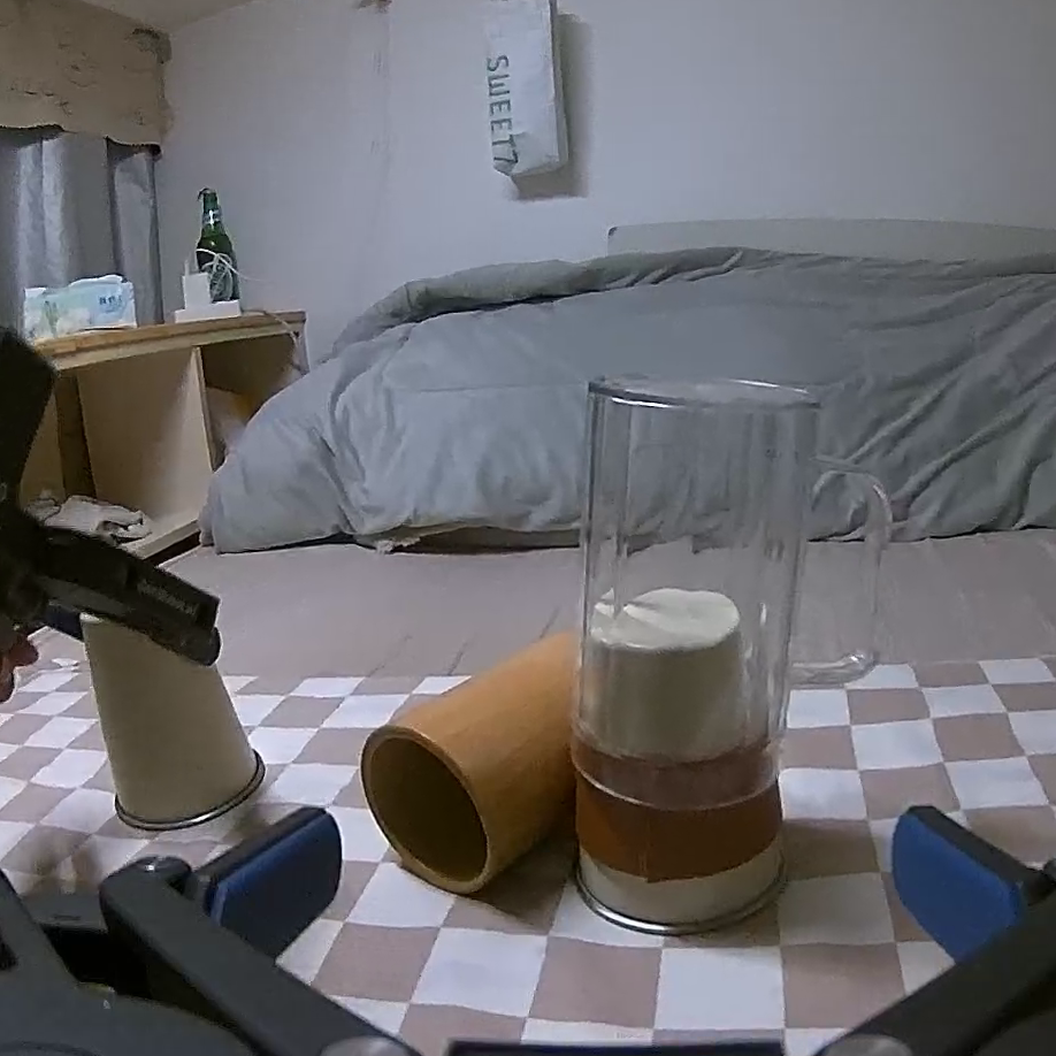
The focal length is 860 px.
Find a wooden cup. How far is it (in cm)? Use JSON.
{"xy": [467, 781], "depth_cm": 28.7}
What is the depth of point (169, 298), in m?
1.43
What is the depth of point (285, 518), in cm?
105.8
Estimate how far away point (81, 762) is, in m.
0.42
